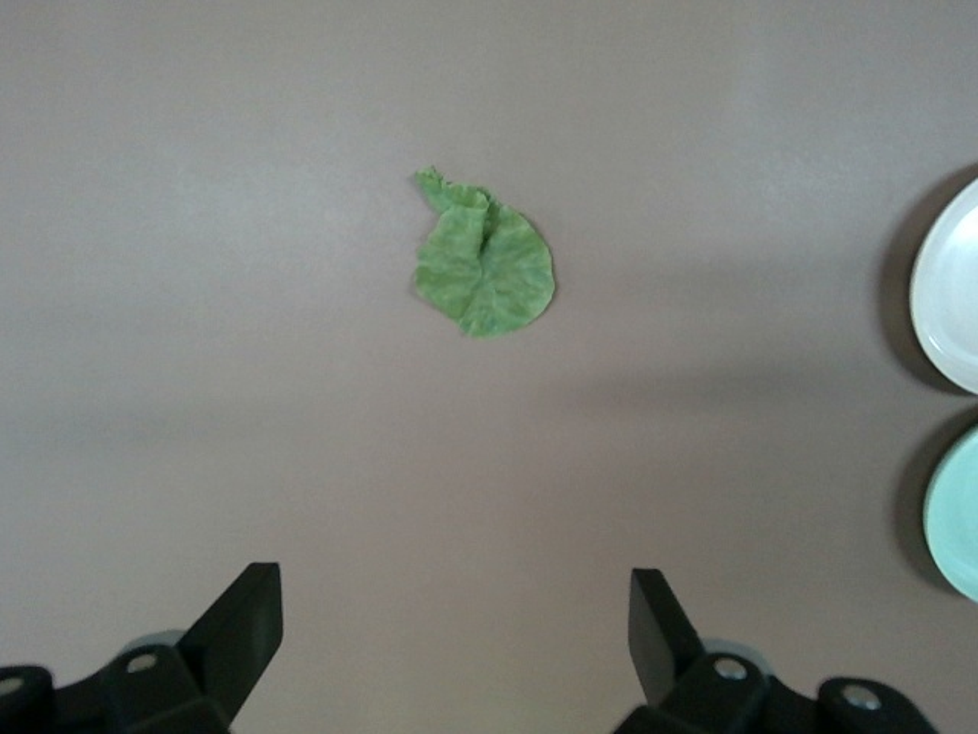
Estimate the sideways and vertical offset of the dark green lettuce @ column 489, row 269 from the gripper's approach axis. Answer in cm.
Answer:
right: 0.6 / up: 11.9
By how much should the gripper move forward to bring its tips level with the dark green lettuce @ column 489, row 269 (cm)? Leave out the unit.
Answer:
34.3
